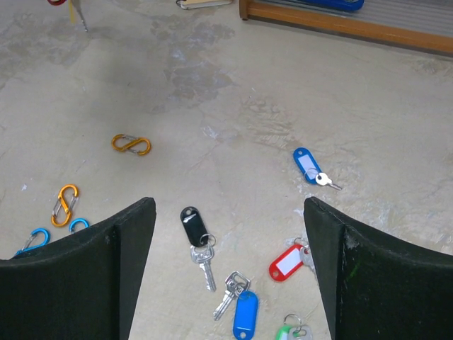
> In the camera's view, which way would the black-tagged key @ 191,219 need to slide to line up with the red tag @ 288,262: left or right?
Right
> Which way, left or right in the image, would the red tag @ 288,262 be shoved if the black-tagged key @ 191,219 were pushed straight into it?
Right
